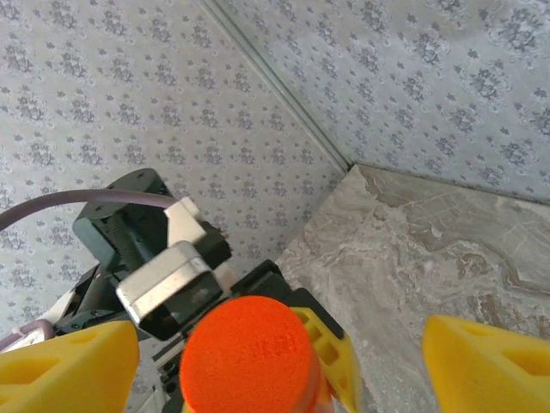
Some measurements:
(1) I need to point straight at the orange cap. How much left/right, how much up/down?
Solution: 1.0 centimeters left, then 3.1 centimeters down
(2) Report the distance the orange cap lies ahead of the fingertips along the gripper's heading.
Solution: 1.7 centimeters
